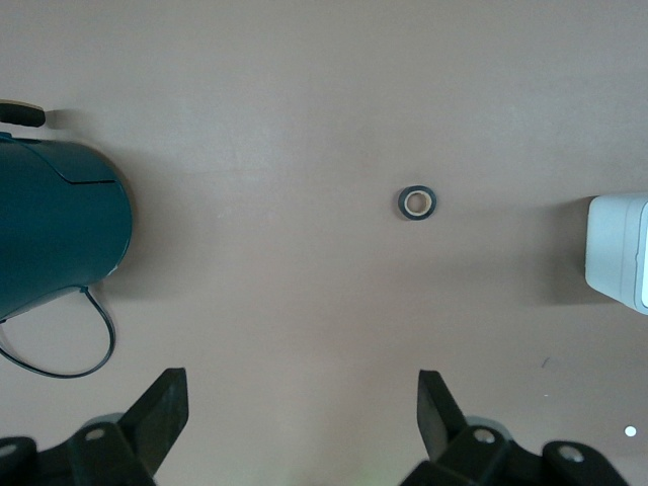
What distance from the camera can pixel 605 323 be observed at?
0.613 metres

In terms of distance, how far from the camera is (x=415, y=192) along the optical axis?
0.587 m

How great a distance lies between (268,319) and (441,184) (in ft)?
1.133

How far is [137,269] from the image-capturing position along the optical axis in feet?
2.096

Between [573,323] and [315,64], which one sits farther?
[573,323]

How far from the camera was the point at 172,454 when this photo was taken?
703mm

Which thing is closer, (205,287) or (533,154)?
(533,154)

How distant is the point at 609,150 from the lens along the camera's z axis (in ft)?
1.851

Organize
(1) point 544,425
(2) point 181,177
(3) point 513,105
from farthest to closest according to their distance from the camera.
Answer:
(1) point 544,425
(2) point 181,177
(3) point 513,105

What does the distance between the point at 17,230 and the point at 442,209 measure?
1.755 ft

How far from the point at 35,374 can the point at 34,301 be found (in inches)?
12.22

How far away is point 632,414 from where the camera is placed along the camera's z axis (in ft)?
2.096

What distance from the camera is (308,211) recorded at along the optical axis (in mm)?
605

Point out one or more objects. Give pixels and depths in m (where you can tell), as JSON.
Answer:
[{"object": "large dark teal cylinder", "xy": [56, 238], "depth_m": 0.459}, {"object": "dark tape ring", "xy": [416, 201]}]

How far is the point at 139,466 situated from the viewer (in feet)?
0.288

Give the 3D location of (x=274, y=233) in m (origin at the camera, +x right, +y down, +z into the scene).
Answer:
(-0.082, -0.022, 0.615)

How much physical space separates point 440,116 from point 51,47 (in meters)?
0.586

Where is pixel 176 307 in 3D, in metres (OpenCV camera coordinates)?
(-0.249, 0.099, 0.648)
